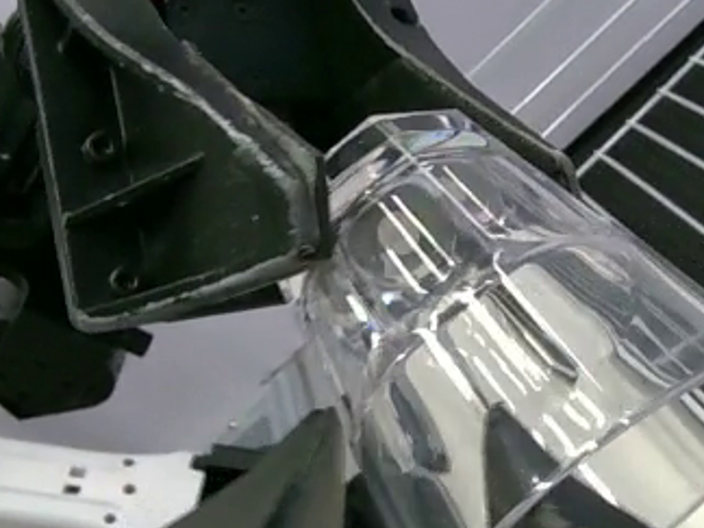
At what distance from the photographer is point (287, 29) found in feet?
0.692

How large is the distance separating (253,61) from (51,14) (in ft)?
0.148

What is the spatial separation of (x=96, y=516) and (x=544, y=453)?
38.8 centimetres

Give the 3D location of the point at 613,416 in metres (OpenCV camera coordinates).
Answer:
(0.035, 0.020, 0.110)

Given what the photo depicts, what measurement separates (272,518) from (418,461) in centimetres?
3.3

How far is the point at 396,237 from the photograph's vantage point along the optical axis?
0.137 metres

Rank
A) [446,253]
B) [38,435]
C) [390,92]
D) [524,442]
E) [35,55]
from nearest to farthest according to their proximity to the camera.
1. [524,442]
2. [446,253]
3. [35,55]
4. [390,92]
5. [38,435]

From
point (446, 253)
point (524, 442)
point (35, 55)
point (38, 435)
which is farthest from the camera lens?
point (38, 435)

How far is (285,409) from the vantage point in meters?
0.738

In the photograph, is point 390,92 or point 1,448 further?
point 1,448

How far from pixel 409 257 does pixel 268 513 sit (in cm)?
5.2

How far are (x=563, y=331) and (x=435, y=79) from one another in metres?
0.089

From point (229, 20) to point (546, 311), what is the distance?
0.393 ft

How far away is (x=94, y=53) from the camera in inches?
7.11

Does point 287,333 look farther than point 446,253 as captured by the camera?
Yes

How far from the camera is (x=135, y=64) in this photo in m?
0.161

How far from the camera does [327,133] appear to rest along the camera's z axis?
21.0cm

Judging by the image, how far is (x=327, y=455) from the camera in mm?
120

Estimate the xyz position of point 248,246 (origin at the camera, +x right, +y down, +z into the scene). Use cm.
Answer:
(-1.8, -0.3, 15.5)

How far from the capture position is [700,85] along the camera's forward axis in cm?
55.3

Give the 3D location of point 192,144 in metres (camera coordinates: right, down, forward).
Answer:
(-0.029, -0.022, 0.164)

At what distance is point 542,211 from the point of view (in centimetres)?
13.4

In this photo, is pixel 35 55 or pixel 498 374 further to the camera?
pixel 35 55
